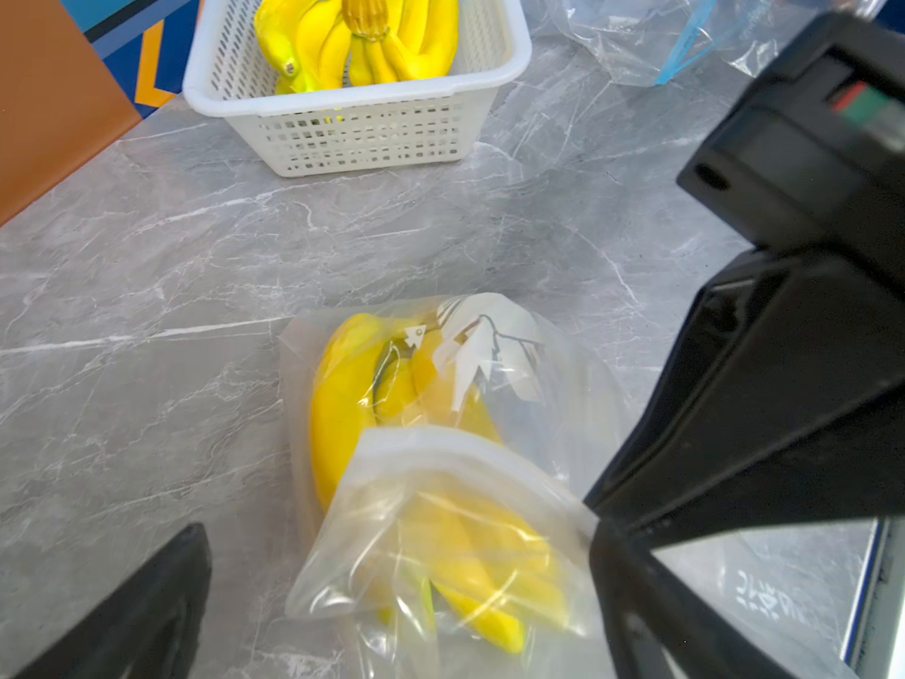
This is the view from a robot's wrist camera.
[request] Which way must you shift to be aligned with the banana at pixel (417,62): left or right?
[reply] Right
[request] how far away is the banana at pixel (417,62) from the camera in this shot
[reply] Roughly 374 mm
